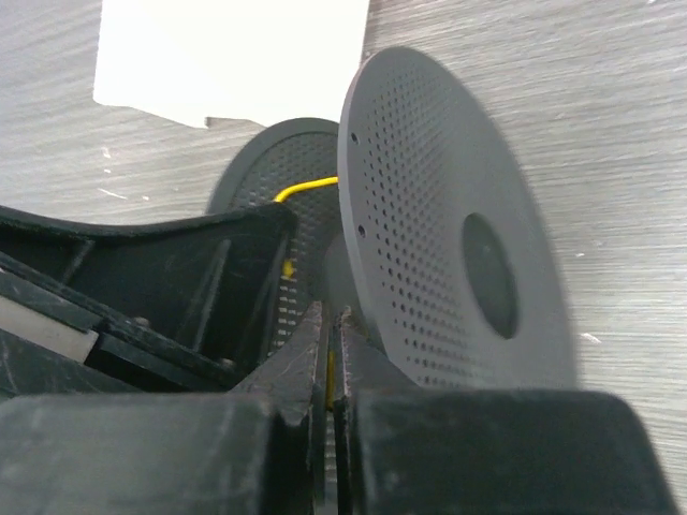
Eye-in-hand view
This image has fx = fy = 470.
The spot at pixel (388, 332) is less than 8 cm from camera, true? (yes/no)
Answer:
no
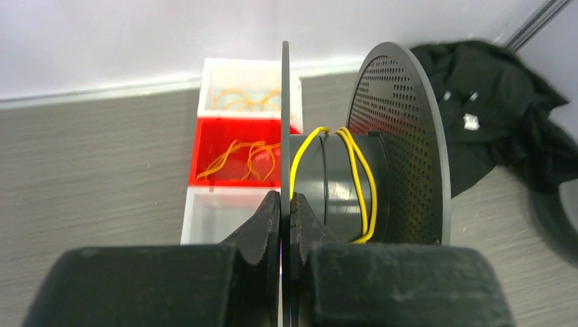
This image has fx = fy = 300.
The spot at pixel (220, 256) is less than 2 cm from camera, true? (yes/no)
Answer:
no
